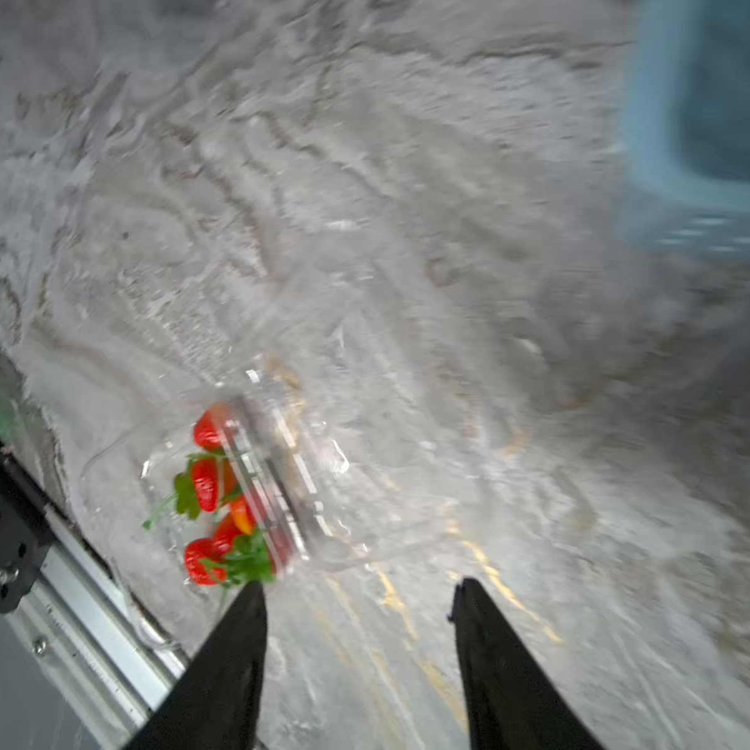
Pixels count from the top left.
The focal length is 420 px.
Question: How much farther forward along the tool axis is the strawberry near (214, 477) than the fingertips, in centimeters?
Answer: 10.3 cm from the fingertips.

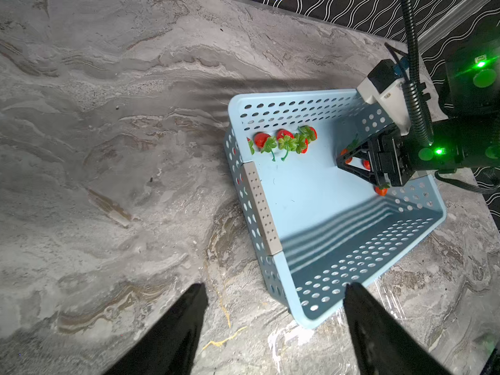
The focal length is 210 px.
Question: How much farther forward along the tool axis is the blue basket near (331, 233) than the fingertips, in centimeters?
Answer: 18.5 cm from the fingertips.

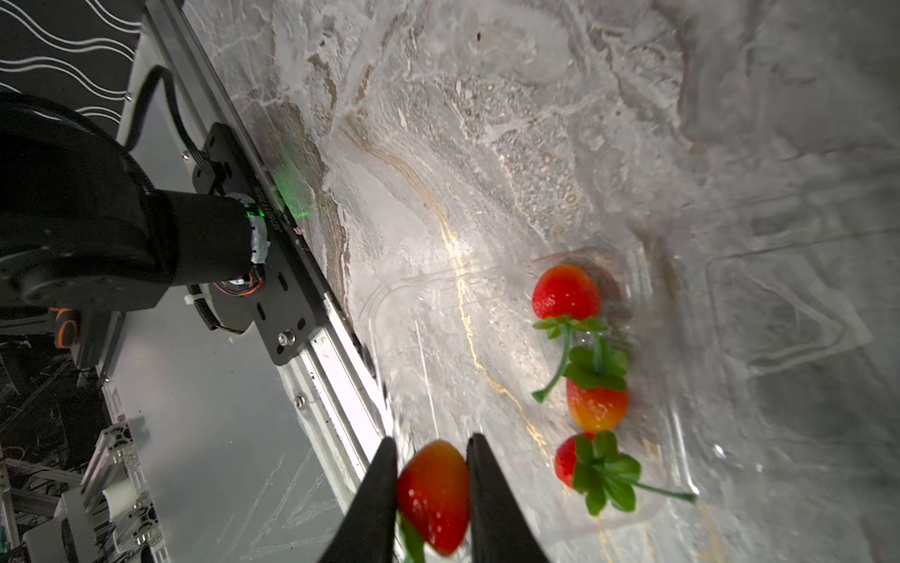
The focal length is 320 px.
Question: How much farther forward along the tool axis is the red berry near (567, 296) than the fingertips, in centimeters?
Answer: 5.2 cm from the fingertips.

